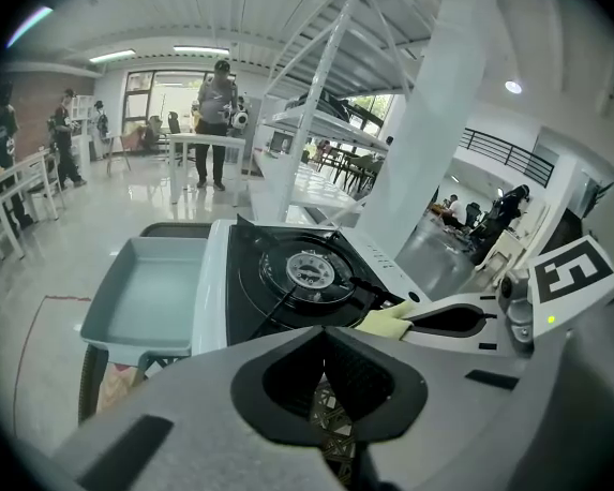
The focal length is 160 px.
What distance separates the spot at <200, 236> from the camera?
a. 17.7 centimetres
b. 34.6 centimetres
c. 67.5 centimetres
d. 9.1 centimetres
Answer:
b.
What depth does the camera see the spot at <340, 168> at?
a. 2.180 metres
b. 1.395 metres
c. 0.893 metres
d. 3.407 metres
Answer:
d.
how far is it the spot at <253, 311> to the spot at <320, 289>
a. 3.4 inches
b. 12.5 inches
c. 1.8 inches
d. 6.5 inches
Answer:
a.
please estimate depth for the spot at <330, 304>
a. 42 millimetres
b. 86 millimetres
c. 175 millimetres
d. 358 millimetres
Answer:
c.
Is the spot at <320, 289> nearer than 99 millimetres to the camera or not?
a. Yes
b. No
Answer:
b.
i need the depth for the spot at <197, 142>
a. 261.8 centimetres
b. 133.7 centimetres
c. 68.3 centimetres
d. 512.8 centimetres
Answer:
b.
